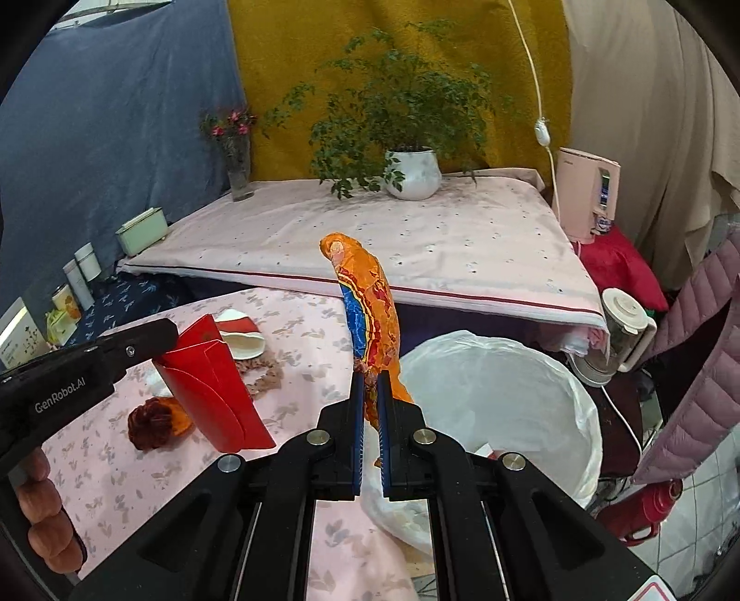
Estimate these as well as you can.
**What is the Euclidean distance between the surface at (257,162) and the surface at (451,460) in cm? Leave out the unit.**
136.2

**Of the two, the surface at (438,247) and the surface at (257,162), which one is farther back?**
surface at (257,162)

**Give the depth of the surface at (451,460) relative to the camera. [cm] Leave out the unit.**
6.6

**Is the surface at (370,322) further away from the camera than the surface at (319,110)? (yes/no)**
no

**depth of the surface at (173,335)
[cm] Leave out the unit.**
13.3

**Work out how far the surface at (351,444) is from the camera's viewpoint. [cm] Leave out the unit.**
7.7

